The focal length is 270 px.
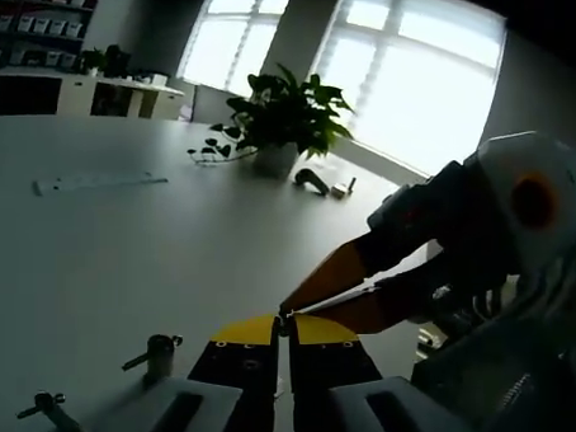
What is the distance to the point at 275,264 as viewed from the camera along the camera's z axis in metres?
0.421

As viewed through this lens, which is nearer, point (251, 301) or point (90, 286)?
point (90, 286)

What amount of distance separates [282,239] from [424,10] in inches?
107.74

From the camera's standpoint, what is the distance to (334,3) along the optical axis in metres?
2.129

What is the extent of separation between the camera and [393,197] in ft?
0.457

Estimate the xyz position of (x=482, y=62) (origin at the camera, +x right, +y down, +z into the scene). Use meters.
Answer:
(1.793, -1.331, 1.643)

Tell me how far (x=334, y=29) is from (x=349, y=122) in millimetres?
1044

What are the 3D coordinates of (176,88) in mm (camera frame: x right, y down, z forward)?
(-1696, -1934, 3506)

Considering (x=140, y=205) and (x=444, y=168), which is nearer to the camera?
(x=444, y=168)

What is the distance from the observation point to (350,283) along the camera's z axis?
0.126 meters

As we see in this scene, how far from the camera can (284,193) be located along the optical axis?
745mm

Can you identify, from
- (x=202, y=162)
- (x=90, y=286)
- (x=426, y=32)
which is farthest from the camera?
(x=426, y=32)

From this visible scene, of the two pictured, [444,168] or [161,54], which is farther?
[161,54]

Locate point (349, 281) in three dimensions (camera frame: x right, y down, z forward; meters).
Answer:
(0.030, 0.032, 0.126)

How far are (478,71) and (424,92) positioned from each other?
1.997ft

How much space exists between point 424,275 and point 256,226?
0.406 m

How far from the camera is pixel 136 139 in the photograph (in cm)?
70.8

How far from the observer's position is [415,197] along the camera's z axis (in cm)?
13.5

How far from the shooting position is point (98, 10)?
2.677 meters

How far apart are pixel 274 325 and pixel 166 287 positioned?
0.753 feet

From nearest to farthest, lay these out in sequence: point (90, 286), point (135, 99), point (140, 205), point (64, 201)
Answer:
point (90, 286) → point (64, 201) → point (140, 205) → point (135, 99)

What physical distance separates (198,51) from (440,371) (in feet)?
13.995

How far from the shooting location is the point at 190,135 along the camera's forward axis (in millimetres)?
979
